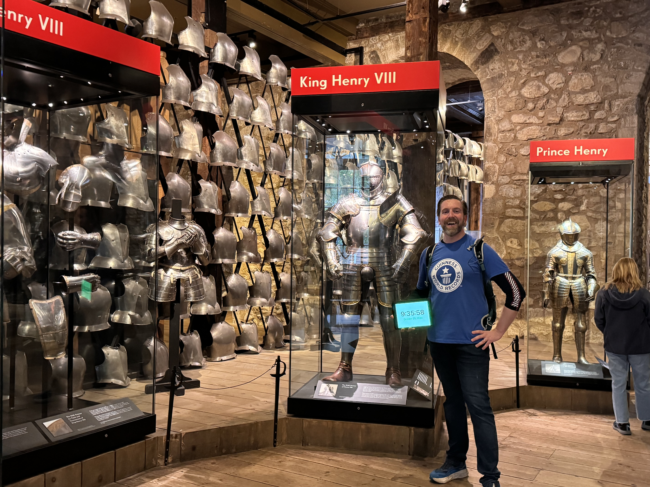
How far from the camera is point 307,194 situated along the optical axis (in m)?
4.13

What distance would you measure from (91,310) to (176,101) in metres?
2.40

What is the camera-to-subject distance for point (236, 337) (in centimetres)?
644

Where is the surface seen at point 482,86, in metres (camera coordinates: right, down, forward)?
(2.15, -2.14, 7.96)

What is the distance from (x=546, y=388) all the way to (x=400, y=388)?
74.3 inches

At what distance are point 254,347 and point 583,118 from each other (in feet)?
16.3

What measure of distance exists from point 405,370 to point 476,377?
3.22 ft

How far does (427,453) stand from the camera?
3654 mm

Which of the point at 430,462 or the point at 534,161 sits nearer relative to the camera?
the point at 430,462

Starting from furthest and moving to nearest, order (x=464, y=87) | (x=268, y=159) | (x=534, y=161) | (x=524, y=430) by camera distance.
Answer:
1. (x=464, y=87)
2. (x=268, y=159)
3. (x=534, y=161)
4. (x=524, y=430)

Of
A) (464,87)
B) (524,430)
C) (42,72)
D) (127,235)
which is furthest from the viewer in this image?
(464,87)

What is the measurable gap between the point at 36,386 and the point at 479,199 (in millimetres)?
11281

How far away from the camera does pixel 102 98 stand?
3.38 meters

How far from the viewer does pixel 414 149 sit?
392 centimetres

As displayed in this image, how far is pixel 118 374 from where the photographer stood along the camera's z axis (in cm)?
346

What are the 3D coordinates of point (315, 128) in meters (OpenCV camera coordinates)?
(-0.07, -0.81, 4.11)

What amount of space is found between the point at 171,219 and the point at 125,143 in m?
1.15

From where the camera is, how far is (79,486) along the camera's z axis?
2967mm

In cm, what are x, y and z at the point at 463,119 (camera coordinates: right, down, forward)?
(314, -282, 1323)

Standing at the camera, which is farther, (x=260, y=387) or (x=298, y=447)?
(x=260, y=387)

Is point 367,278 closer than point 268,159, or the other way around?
point 367,278

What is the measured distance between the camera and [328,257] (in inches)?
159

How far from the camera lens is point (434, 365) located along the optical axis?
3.29 meters
